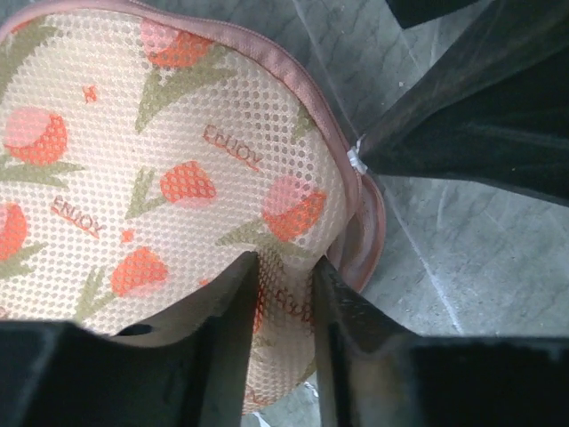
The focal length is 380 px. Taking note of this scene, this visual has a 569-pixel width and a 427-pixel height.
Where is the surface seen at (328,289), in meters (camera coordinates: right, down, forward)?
(0.012, 0.021, 0.103)

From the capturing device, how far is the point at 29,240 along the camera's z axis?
15.5 cm

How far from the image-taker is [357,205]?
136mm

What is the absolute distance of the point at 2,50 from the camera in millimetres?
142

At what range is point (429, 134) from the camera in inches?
3.17

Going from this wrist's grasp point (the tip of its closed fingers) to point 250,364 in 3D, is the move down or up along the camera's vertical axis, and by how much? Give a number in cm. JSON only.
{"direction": "down", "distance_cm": 3.5}

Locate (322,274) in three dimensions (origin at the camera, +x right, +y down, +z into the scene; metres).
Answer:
(0.012, 0.019, 0.117)

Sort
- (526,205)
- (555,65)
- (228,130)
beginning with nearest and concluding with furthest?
(555,65)
(228,130)
(526,205)

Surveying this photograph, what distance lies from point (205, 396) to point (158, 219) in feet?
0.289

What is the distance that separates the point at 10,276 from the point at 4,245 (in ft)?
0.041

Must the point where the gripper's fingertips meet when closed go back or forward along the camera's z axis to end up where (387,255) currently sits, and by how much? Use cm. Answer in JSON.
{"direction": "forward", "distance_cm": 2.1}

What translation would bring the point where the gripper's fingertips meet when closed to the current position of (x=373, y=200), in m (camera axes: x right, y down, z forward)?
(0.037, -0.024, 0.009)

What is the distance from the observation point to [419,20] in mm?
125

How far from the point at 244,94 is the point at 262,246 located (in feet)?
0.168

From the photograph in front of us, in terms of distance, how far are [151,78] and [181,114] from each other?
0.015 m

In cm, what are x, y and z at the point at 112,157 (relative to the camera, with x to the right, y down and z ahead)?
(-6.3, -2.1, 14.4)

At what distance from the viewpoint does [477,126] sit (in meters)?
0.074

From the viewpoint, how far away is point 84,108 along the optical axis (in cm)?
14.0

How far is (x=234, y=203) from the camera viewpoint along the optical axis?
0.136 meters

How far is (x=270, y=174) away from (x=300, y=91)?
29 mm

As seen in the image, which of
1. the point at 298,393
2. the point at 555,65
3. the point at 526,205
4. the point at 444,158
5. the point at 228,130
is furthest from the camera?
the point at 298,393

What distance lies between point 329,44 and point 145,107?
8.0 cm

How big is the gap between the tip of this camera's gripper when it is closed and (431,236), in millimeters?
65

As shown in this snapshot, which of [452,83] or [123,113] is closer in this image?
[452,83]

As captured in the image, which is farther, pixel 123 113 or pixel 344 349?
pixel 123 113

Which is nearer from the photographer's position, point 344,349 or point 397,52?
point 344,349

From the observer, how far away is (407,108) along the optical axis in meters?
0.079
